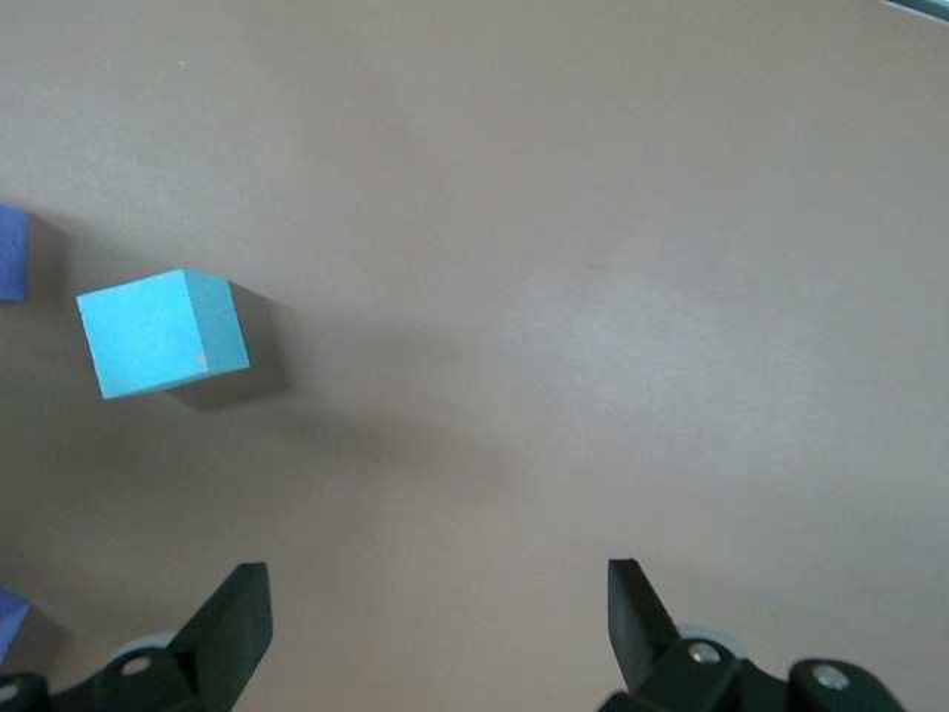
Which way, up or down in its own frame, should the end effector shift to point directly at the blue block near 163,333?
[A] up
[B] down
[A]
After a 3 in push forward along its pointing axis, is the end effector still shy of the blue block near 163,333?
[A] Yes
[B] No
[A]
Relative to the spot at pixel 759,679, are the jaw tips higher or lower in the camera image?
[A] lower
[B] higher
[B]
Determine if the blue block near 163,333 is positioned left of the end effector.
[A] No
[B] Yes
[B]
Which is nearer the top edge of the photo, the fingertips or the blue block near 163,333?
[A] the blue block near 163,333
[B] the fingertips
[A]
